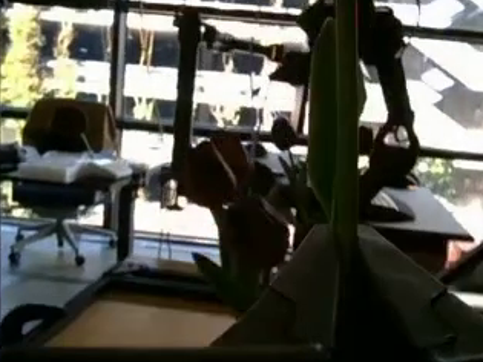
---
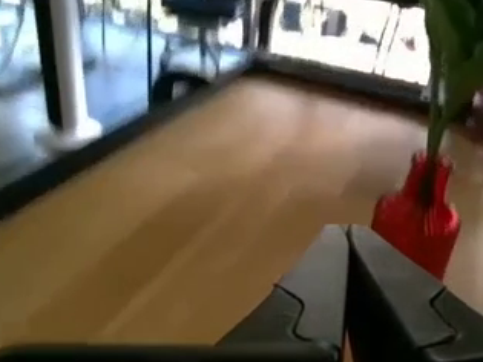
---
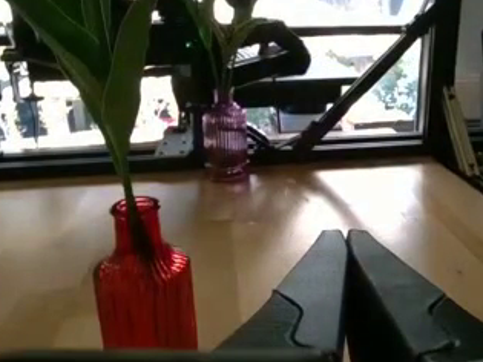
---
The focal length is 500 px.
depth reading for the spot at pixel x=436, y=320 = 6.2 cm
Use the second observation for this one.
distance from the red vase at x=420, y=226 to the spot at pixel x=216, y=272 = 16.2 cm
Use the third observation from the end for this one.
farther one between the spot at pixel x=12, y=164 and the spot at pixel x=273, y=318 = The spot at pixel x=12, y=164
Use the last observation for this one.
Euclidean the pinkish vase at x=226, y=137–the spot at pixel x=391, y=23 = 314.3 cm
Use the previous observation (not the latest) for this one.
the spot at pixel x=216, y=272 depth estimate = 39.6 cm
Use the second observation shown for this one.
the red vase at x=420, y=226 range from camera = 32.3 cm
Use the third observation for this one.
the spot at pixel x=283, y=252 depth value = 50.5 cm
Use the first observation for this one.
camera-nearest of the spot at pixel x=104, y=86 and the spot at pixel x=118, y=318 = The spot at pixel x=118, y=318
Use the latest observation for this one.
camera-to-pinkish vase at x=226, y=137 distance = 71.9 cm
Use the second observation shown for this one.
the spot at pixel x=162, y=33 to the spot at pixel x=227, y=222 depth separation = 328.6 cm
